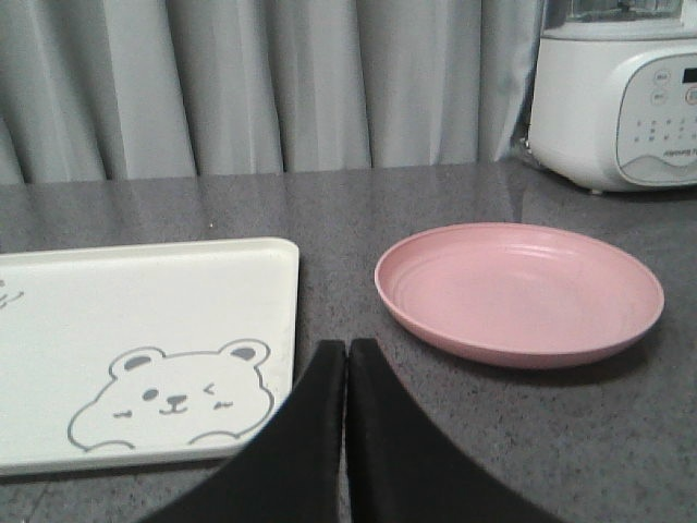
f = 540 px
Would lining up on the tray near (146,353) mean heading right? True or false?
false
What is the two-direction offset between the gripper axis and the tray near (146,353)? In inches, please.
left 5.3 inches; down 5.2 inches
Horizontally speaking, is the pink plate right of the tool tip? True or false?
true
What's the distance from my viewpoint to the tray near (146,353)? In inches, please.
approx. 14.5 inches
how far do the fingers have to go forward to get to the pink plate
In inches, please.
approx. 10.7 inches
